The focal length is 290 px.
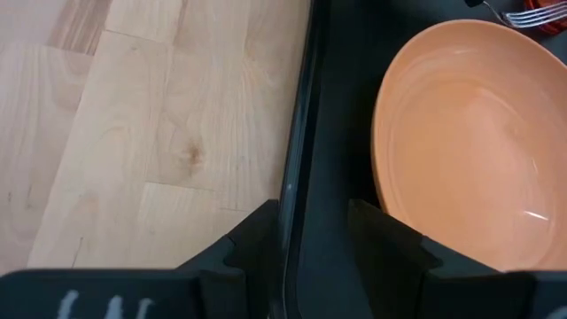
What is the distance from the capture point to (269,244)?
80mm

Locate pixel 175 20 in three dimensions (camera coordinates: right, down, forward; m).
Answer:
(-0.079, -0.100, 0.204)

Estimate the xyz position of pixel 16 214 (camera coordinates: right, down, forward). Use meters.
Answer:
(-0.144, 0.028, 0.152)

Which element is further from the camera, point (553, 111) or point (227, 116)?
point (553, 111)

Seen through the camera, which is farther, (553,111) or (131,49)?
(553,111)

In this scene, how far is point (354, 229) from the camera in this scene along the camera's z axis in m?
0.098

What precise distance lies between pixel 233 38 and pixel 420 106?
15.8 centimetres

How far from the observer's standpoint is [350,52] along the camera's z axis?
237mm

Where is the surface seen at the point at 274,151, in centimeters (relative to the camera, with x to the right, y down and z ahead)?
(-0.8, -0.7, 19.9)

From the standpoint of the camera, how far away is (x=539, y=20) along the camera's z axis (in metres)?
0.311

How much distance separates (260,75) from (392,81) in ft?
0.323

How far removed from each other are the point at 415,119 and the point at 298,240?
137mm

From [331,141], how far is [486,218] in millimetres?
141

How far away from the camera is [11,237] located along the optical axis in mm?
149

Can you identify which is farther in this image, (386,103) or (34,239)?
(386,103)

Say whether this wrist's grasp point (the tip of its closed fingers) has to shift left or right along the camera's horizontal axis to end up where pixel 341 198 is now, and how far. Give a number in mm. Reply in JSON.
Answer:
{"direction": "right", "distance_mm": 28}

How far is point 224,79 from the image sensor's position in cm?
20.2

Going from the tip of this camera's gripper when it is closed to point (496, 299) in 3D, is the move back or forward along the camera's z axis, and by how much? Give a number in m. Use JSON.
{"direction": "back", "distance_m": 0.069}

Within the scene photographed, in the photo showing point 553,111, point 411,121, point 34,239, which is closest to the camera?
point 34,239

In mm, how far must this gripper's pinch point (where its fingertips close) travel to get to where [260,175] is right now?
88

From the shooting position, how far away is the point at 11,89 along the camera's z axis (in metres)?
0.166

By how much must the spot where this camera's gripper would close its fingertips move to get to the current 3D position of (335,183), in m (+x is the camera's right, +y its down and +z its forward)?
(0.024, -0.003, 0.095)

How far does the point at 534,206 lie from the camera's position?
24.3 cm

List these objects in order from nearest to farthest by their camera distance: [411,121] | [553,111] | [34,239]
[34,239] → [411,121] → [553,111]

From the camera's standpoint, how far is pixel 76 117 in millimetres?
171

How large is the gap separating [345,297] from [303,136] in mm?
109

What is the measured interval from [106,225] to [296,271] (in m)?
0.115
